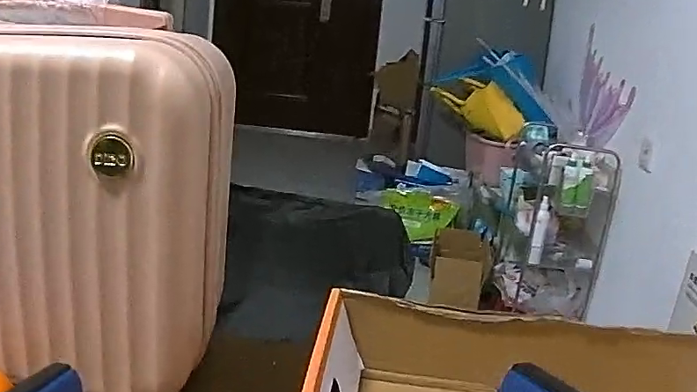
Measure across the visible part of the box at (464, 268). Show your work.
Real span ≈ 19.3 cm
Endpoints: (431, 265), (490, 272)
Apparent span = √((490 - 431)² + (272 - 265)²) = 59 px
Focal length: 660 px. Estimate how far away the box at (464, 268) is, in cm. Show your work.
Depth = focal length · real span / apparent span = 660 · 19.3 / 59 = 215.9 cm
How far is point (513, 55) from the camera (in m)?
2.413
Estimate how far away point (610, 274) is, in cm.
180.1
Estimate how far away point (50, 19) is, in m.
0.395
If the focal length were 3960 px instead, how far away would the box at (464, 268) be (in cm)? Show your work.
Depth = focal length · real span / apparent span = 3960 · 19.3 / 59 = 1295.4 cm
